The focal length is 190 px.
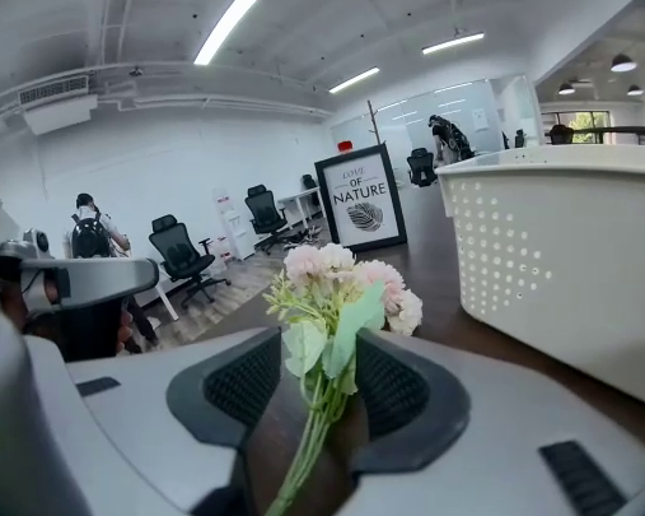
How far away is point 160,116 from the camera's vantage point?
2.117 metres

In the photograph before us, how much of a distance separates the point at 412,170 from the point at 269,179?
3.003m

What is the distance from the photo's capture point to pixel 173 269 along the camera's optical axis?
6.890ft

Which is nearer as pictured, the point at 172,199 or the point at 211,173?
the point at 172,199

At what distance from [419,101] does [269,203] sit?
4203 mm

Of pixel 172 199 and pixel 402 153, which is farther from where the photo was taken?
pixel 402 153

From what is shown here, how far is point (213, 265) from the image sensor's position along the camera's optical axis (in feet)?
9.723

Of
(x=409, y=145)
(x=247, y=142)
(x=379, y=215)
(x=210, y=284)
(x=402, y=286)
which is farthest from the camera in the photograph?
(x=409, y=145)

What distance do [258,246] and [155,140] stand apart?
2.645 metres

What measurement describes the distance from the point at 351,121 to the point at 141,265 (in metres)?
5.864

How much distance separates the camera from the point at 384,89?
3.646 m

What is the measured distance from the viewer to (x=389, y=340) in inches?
3.35

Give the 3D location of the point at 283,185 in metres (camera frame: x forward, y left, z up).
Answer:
(4.101, 0.899, 1.637)

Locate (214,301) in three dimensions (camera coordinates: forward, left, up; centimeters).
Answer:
(209.3, 127.1, -53.3)

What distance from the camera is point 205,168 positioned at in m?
2.848

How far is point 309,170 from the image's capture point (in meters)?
4.688

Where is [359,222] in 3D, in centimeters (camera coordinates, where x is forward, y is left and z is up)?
(38.5, -7.6, 7.3)

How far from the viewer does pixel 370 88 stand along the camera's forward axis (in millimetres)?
3794

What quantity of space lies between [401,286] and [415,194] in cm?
71.5

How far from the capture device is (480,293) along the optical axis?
0.141 m

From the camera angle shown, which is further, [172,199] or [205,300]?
[172,199]

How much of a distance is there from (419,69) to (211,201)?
5411mm

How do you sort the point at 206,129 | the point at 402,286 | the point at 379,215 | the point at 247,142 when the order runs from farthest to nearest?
the point at 247,142
the point at 206,129
the point at 379,215
the point at 402,286
